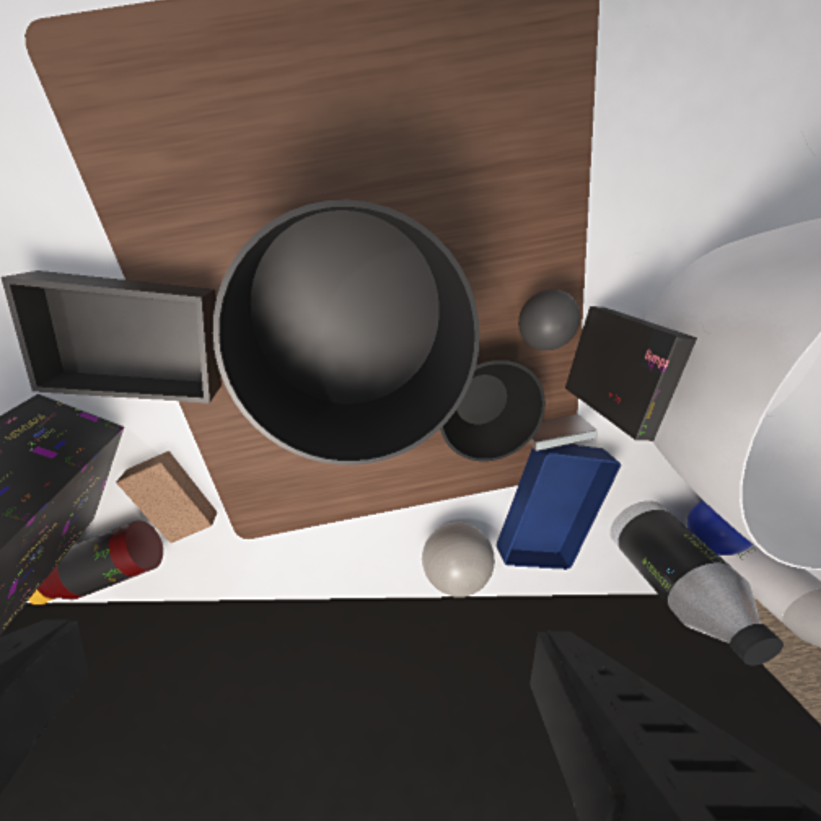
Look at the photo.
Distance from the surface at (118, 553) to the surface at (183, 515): 2 inches
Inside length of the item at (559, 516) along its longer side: 5 inches
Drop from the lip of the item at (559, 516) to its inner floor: 1 inch
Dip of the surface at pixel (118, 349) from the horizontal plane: 0 degrees
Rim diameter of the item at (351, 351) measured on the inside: 5 inches
